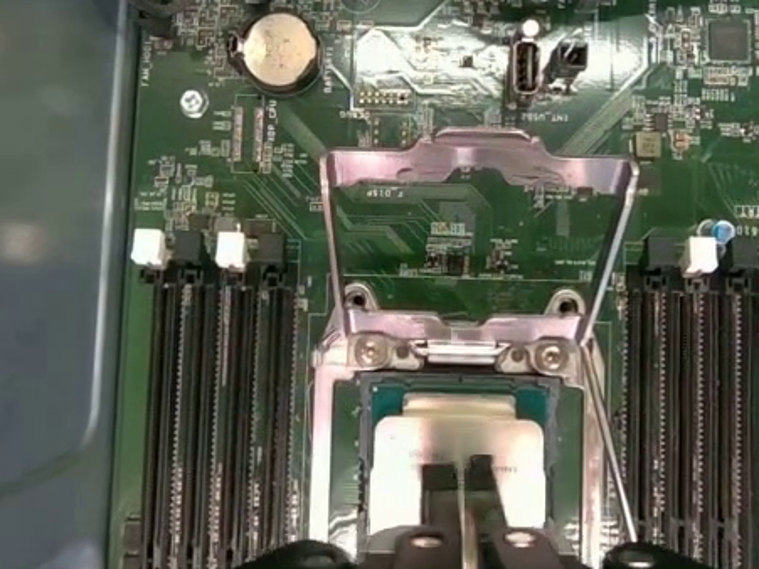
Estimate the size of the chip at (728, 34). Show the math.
Actual size ≈ 1.2 cm
Edges: (728, 19), (728, 61)
Apparent size = 61 - 19 = 42 px
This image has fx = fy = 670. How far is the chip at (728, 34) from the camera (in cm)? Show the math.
Depth = focal length * actual size / apparent size = 670 * 1.2 / 42 = 19.1 cm
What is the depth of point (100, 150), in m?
0.168
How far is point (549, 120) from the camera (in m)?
0.181
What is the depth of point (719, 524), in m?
0.170
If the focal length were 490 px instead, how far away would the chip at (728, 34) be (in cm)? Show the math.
Depth = focal length * actual size / apparent size = 490 * 1.2 / 42 = 14.0 cm
